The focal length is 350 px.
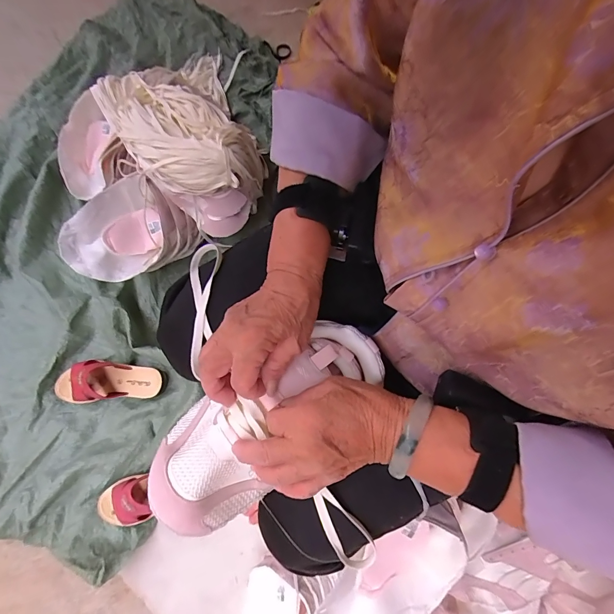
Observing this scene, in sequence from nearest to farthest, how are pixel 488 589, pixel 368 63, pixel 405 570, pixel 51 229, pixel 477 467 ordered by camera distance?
1. pixel 477 467
2. pixel 368 63
3. pixel 405 570
4. pixel 488 589
5. pixel 51 229

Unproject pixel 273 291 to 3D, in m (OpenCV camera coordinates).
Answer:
(-0.027, -0.013, 0.290)

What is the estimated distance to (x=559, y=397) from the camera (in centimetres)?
23.5

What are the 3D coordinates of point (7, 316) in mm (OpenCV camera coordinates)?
(-703, 21, 834)

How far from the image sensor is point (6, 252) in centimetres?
85.3

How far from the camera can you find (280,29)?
1.035m

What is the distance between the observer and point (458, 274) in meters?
0.235

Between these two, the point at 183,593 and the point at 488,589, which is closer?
the point at 488,589

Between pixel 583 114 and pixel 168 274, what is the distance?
2.665ft

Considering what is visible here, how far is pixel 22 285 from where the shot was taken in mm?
833

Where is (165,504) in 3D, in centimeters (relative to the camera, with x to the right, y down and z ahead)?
(-11.9, 16.7, 29.9)

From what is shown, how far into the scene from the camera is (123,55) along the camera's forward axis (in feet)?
3.292

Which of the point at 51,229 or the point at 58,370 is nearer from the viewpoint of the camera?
the point at 58,370

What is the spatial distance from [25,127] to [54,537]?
3.237ft

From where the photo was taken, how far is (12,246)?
2.763 feet

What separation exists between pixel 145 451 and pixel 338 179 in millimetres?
700

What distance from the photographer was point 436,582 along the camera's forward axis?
1.595 feet

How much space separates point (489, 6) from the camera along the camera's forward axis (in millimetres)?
182

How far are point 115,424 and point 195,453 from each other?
1.809 feet

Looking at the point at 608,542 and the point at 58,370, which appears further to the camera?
the point at 58,370

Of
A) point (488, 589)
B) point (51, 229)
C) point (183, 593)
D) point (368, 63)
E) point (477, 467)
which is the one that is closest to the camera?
point (477, 467)

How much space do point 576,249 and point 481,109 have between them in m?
0.099

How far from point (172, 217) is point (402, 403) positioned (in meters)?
0.623
